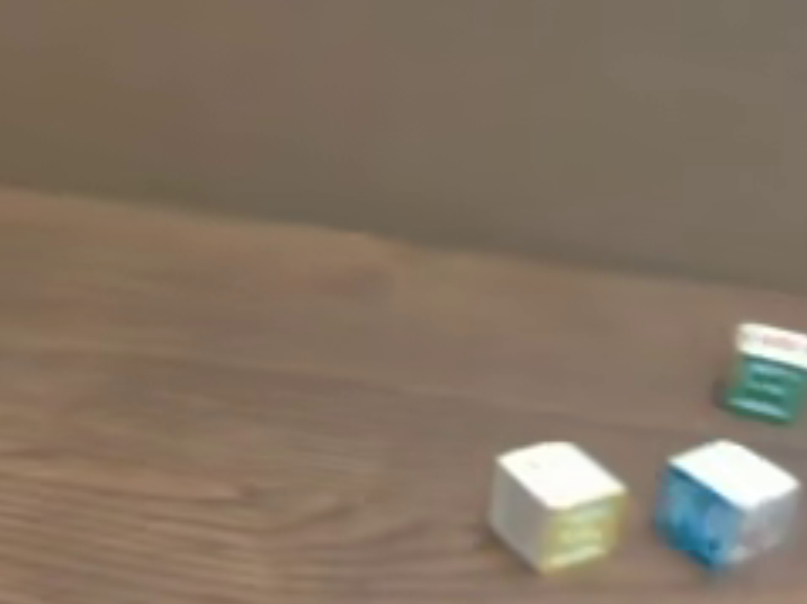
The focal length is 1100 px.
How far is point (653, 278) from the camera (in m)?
0.599
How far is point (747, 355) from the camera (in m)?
0.467
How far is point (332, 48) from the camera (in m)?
0.602
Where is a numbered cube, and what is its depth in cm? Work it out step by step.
Pixel: (731, 497)
Edges: (664, 476), (784, 536)
Span in pixels = sqrt((784 - 664)^2 + (536 - 476)^2) = 134 px
Physical span ≈ 4.8 cm
Distance from the camera = focal length * physical span / span in pixels = 1100 * 4.8 / 134 = 39.4 cm
